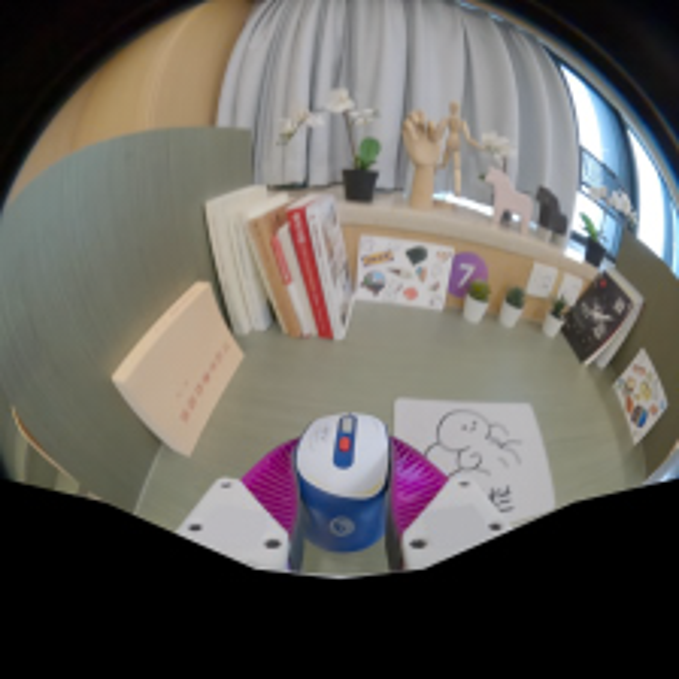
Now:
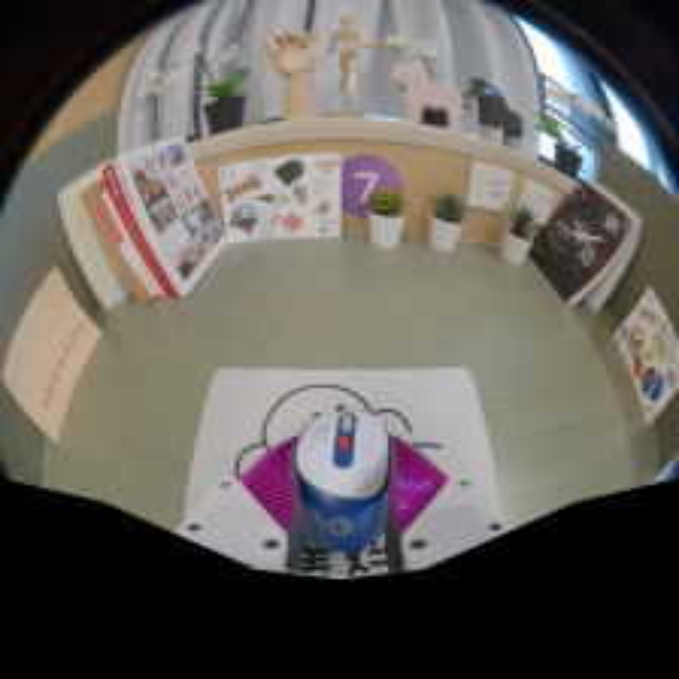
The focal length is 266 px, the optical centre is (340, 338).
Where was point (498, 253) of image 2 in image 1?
[540, 328]
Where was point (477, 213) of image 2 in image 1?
[531, 299]
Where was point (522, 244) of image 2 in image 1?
[557, 322]
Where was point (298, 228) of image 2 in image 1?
[414, 298]
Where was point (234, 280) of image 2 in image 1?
[378, 333]
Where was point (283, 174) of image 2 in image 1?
[411, 255]
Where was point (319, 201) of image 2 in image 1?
[433, 281]
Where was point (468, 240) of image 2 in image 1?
[522, 318]
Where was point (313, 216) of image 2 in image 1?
[427, 291]
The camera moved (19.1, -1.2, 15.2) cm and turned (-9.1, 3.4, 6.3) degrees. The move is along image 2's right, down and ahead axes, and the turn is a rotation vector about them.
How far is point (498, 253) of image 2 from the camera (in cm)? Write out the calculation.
Same point in image 1: (540, 328)
Lens distortion: too large to triangulate
Depth ≈ 42.5 cm
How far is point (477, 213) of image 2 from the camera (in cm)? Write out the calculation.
Same point in image 1: (531, 299)
Lens distortion: too large to triangulate
Depth ≈ 40.3 cm
